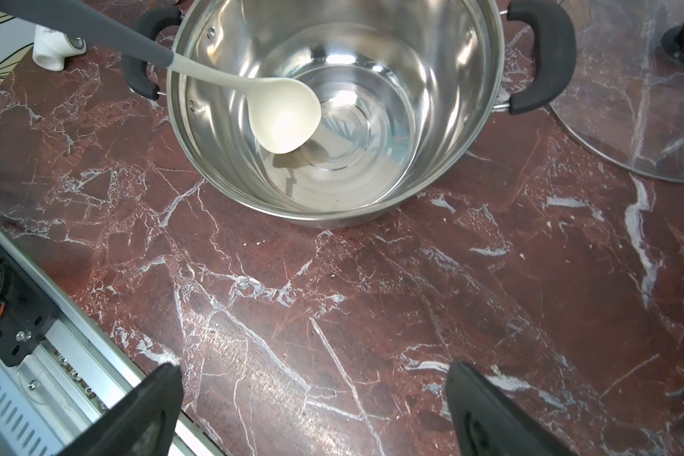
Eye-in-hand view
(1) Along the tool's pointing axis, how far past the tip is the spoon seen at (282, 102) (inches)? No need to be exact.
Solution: 10 in.
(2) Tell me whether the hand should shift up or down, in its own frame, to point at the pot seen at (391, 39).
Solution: Up.
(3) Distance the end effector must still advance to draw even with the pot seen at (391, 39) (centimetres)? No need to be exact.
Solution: 28 cm.
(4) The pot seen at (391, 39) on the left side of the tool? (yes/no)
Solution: No.
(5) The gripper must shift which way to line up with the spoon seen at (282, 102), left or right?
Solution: Left.
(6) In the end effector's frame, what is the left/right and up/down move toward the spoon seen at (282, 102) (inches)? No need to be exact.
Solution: Left: 1 in, then up: 2 in.
